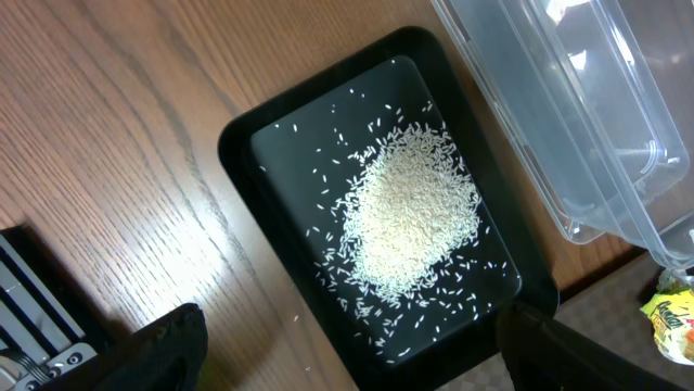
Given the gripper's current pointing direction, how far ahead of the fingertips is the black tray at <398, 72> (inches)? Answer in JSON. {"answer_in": 9.6}
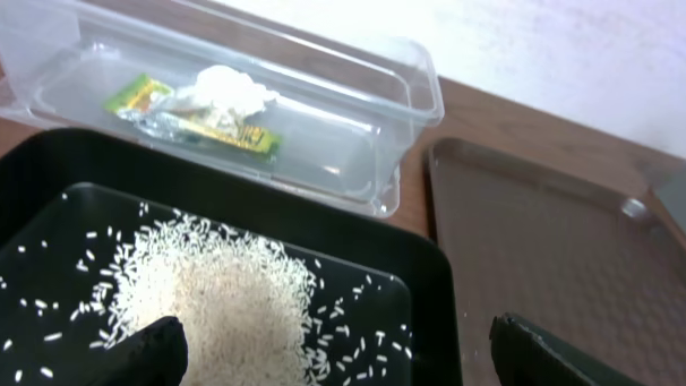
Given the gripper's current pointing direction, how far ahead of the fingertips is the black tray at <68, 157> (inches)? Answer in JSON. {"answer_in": 6.0}
